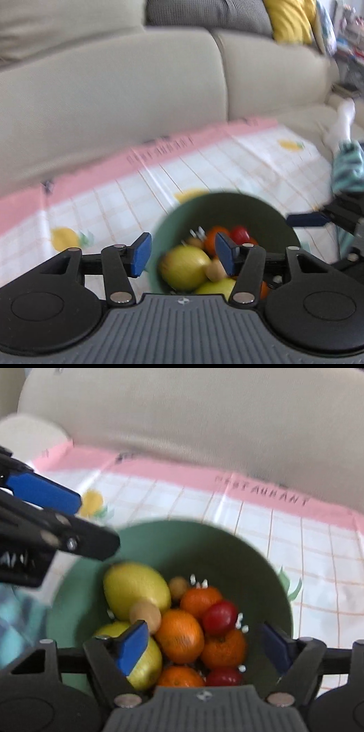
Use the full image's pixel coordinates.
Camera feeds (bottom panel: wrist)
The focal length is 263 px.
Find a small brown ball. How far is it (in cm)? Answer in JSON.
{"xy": [145, 613], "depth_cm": 20.4}
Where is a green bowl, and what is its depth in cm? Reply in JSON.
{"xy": [174, 541], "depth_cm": 26.3}
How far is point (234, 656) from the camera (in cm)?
22.4
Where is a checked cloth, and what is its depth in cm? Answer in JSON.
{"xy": [341, 569], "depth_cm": 32.7}
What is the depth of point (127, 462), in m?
0.454
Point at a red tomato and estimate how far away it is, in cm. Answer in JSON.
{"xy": [220, 617], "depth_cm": 21.6}
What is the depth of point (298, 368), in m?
0.371
